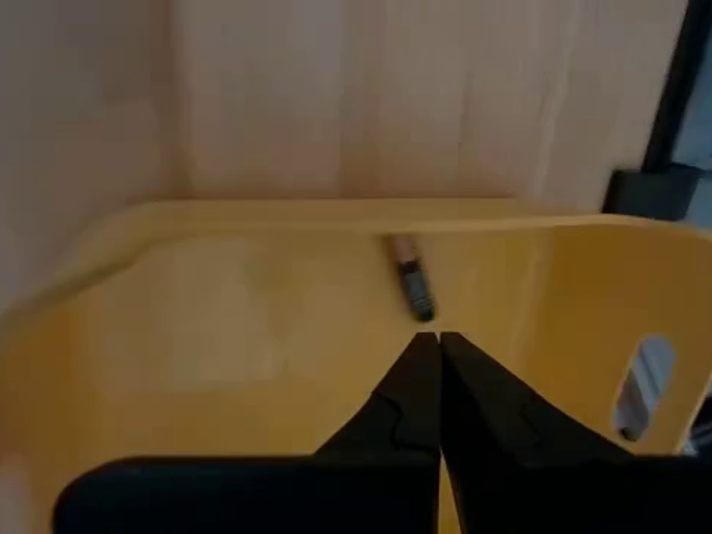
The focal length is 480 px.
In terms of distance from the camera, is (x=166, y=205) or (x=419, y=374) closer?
(x=419, y=374)

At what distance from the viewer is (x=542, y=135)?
7.35 inches

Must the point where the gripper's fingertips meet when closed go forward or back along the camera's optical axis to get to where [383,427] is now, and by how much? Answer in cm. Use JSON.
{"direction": "back", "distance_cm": 4.5}

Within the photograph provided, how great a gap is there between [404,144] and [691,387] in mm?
124

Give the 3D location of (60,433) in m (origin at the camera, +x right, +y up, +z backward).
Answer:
(-0.095, -0.054, -0.159)

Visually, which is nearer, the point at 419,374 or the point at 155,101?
the point at 419,374

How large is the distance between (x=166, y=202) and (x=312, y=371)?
0.082 metres

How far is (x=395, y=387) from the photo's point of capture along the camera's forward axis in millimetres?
75

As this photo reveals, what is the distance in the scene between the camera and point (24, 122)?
0.125 meters

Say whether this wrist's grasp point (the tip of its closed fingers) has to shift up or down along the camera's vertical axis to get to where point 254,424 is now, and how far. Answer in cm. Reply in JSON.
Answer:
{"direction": "down", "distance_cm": 4.1}

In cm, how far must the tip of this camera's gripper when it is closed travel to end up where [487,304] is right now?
10.3

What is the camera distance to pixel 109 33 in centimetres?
12.4

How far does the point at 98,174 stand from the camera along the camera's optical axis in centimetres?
13.6

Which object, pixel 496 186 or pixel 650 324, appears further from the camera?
pixel 496 186

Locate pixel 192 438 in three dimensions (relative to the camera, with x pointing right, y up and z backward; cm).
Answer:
(-6.0, -6.3, -18.0)

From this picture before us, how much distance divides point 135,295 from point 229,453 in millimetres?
74

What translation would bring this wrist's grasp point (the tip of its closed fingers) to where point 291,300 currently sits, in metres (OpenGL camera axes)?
(-0.040, 0.008, -0.063)

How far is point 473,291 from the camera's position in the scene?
0.199 meters

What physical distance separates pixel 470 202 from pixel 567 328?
69 millimetres

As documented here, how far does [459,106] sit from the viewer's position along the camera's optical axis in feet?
0.550

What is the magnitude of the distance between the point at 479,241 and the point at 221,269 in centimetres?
9.9

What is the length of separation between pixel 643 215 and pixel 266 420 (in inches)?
7.56

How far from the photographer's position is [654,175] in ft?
0.687

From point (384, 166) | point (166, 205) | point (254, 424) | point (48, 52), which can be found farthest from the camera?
point (254, 424)

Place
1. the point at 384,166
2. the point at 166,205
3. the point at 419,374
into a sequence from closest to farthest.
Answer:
the point at 419,374 < the point at 166,205 < the point at 384,166

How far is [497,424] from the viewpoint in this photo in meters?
0.063

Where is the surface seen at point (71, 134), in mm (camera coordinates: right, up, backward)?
(-74, 35, -130)
